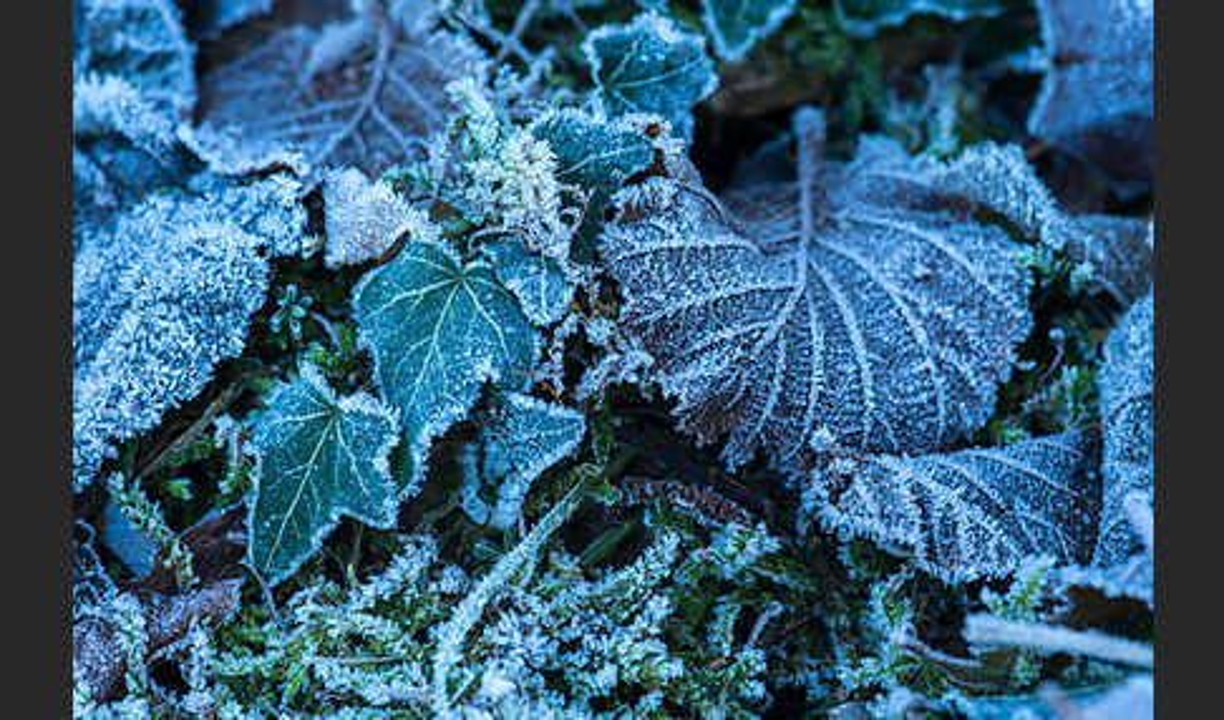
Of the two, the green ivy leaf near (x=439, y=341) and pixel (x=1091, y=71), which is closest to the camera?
The green ivy leaf near (x=439, y=341)

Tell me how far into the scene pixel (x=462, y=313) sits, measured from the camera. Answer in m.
0.250 metres

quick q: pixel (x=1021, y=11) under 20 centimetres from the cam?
No

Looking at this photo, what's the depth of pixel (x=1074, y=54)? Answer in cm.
30.9 centimetres

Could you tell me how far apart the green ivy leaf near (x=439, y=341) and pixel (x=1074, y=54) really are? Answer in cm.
15.2 centimetres

